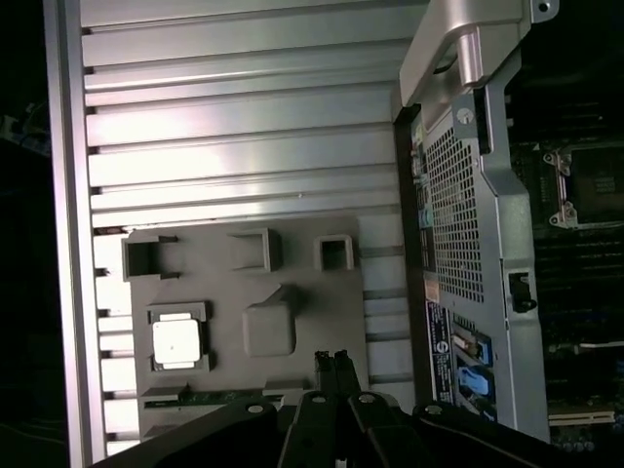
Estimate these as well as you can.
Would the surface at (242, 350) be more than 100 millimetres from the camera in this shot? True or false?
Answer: True
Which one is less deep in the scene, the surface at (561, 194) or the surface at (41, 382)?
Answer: surface at (561, 194)
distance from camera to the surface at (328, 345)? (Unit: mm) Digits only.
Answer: 355
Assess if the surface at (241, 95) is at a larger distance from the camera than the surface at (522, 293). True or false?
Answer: True
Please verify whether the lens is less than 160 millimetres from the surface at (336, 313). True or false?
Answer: False
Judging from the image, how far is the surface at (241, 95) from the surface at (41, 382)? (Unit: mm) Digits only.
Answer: 1288
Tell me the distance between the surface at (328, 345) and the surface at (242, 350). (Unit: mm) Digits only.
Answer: 80
